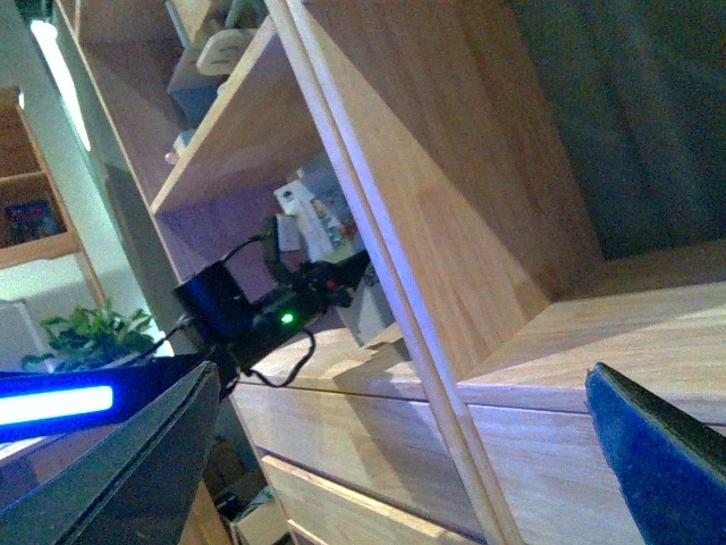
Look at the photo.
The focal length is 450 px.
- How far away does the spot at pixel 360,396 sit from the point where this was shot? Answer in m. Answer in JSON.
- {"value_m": 0.492}
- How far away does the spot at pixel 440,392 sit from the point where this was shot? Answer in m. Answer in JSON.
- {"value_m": 0.376}
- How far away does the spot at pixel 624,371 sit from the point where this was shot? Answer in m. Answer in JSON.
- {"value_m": 0.288}
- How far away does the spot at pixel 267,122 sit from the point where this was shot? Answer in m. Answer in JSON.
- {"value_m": 0.581}
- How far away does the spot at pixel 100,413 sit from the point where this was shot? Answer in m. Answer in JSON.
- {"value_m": 0.321}
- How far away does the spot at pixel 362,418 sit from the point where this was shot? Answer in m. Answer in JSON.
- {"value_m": 0.504}
